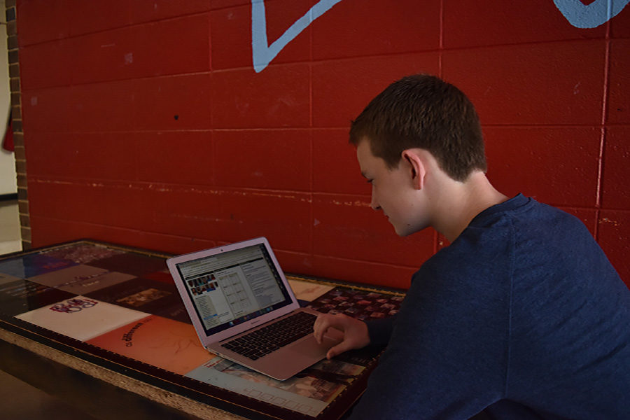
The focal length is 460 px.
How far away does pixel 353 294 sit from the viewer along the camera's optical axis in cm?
174

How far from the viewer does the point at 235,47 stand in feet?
6.90

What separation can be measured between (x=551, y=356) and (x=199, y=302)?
91 cm

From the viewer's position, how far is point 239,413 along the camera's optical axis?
39.4 inches

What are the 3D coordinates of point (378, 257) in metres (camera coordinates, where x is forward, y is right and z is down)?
(1.90, 0.26, 0.20)

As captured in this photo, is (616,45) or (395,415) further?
(616,45)

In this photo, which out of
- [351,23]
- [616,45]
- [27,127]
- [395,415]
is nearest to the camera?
[395,415]

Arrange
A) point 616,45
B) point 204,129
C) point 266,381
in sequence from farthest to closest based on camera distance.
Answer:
point 204,129, point 616,45, point 266,381

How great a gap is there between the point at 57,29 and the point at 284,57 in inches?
64.5

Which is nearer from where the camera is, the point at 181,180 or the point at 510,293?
the point at 510,293

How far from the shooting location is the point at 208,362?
1.22m

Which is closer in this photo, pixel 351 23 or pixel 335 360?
pixel 335 360

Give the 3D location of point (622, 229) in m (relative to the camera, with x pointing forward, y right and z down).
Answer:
(1.50, 1.00, 0.06)

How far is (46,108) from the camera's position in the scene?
9.50 ft

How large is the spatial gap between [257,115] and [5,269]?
1292mm

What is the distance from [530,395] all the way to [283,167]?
149 centimetres

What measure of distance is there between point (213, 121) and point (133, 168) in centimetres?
64

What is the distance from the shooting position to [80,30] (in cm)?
265

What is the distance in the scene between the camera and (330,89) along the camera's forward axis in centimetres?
189

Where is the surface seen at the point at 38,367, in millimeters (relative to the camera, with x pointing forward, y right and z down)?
(1630, -976, 558)

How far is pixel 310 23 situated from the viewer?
190 centimetres

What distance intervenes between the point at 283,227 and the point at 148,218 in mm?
893

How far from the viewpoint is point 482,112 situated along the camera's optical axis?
5.39 feet
